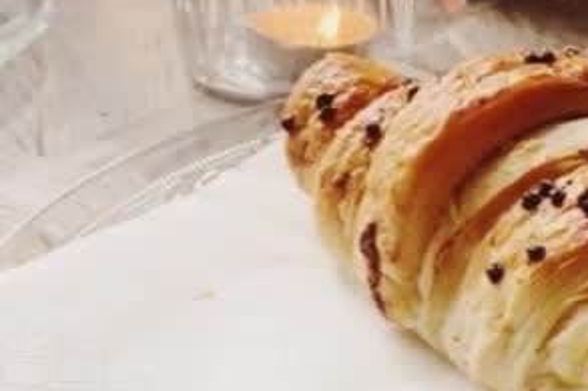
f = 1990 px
(1) If you measured straight from the tealight candle near x=316, y=27 to the baked croissant near x=568, y=253 with a ruler, what would you get? Answer in a sentence.
Solution: The tealight candle near x=316, y=27 and the baked croissant near x=568, y=253 sit about 24.6 centimetres from each other.
(2) Between the tealight candle near x=316, y=27 and the baked croissant near x=568, y=253, which is nearer the lens? Answer in a sentence.
Solution: Of the baked croissant near x=568, y=253 and the tealight candle near x=316, y=27, nearest the camera position is the baked croissant.
(3) i need the depth for pixel x=147, y=319
Answer in a sentence.
Solution: The range from the camera to pixel x=147, y=319 is 44.4 centimetres.
(4) Measure how far pixel x=402, y=341 and pixel x=424, y=153 are from each other. Answer in a sentence.
Solution: Between pixel x=402, y=341 and pixel x=424, y=153, the distance is 4.3 centimetres.
(5) So how far is pixel x=165, y=367 from pixel x=147, y=319? Answer in a sentence.
Solution: In the real scene, pixel x=165, y=367 and pixel x=147, y=319 are separated by 1.9 centimetres, point to point.
(6) what depth is pixel x=402, y=341 at
Answer in a sentence.
Solution: The picture puts pixel x=402, y=341 at a depth of 44.2 centimetres.
(7) Pixel x=424, y=153 is how far from the camera? Answer in a sentence.
Solution: Relative to the camera, pixel x=424, y=153 sits at a depth of 43.1 centimetres.
(8) From where this photo was taken, how far away is pixel x=165, y=367? Answer in a sentence.
Solution: The distance between the camera and pixel x=165, y=367 comes out to 42.9 centimetres.
